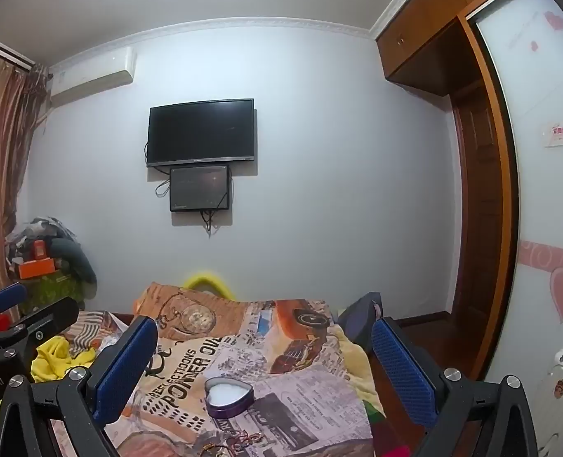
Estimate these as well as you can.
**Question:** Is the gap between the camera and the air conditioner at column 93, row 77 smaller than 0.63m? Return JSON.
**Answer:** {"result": false}

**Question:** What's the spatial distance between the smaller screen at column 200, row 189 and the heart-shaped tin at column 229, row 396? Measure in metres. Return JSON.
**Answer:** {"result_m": 1.34}

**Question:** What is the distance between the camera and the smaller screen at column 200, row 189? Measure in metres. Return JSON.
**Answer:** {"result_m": 1.55}

